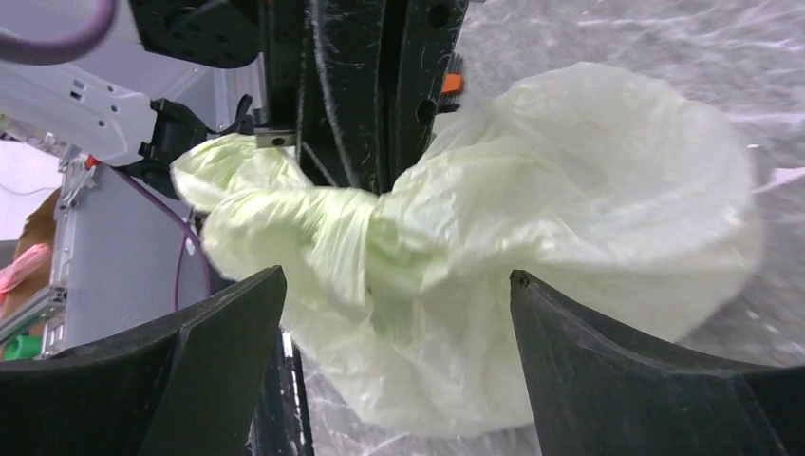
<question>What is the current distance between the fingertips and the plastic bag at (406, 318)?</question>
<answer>25 millimetres</answer>
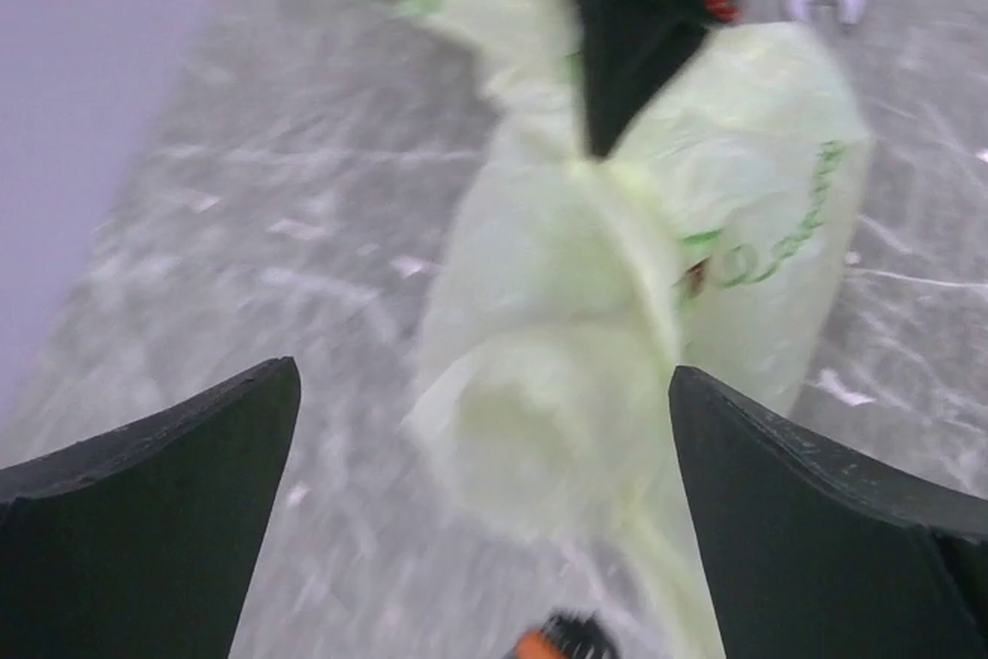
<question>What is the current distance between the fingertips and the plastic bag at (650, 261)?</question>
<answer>172 millimetres</answer>
